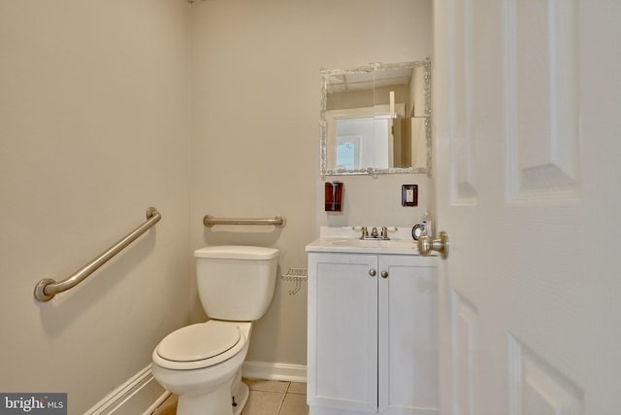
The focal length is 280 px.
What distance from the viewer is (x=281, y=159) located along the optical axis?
70.0 inches

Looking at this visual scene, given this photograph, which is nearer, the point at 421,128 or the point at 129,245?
the point at 129,245

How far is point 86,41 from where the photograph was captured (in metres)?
1.19

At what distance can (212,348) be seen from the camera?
1176mm

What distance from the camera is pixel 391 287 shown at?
49.4 inches

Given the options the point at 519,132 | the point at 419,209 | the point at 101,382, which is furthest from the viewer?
the point at 419,209

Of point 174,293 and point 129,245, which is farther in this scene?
point 174,293

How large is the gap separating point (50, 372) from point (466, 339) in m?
1.42

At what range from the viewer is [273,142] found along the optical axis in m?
1.79

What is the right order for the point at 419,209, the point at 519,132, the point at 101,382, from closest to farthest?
the point at 519,132
the point at 101,382
the point at 419,209

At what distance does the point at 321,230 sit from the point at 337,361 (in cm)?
71

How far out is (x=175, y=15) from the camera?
174 cm

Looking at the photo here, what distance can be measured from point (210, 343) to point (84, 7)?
1547 millimetres

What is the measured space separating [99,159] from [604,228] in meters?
1.59

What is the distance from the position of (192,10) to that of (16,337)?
2.04 m

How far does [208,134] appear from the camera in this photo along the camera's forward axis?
187 cm

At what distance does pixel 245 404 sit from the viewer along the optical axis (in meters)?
1.51

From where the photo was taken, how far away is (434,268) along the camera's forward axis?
1.23m

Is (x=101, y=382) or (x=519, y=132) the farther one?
(x=101, y=382)

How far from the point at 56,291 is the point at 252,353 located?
3.78ft

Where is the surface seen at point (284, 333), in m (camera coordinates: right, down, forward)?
(-0.16, 0.80, 1.76)

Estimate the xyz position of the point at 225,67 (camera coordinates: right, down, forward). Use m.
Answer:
(-0.57, -0.94, 1.86)

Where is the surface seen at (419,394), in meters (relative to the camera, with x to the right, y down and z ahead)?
(0.48, 0.82, 1.22)
